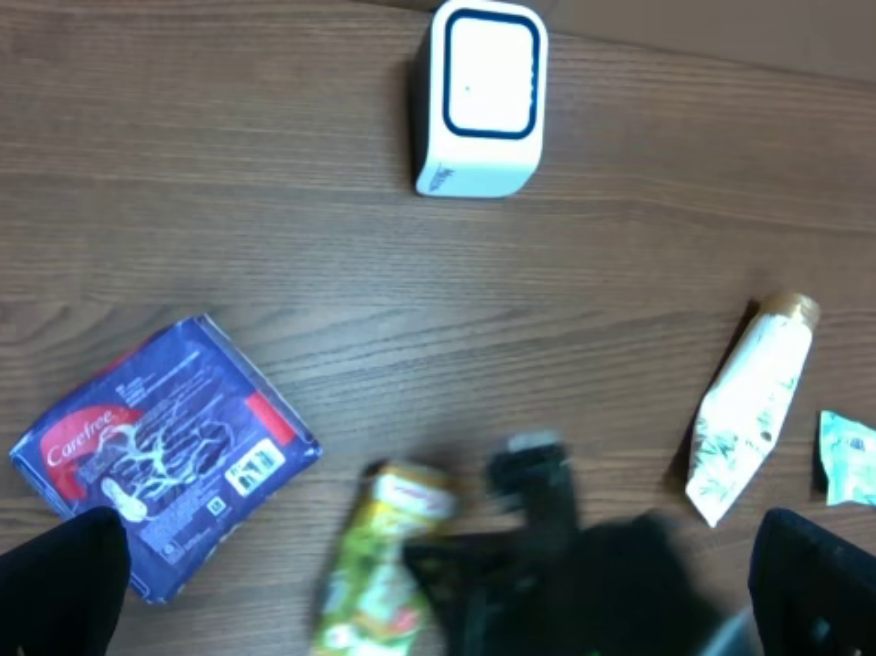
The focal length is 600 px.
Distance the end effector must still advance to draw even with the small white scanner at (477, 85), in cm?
38
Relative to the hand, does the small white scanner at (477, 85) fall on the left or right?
right
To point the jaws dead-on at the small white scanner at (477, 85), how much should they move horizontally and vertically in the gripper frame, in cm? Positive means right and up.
(3, 4)
